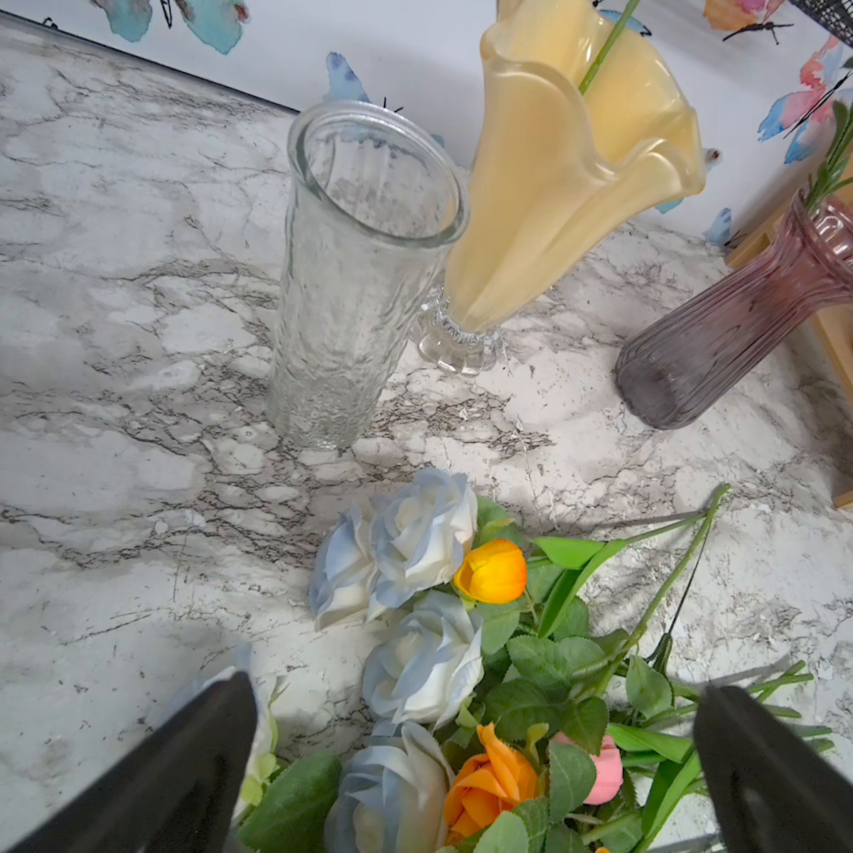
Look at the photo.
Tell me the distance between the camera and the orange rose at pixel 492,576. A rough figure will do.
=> around 252 mm
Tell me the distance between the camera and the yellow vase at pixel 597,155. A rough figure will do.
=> around 228 mm
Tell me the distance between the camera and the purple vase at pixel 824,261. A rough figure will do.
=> around 322 mm
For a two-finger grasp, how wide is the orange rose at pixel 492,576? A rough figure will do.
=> around 36 mm
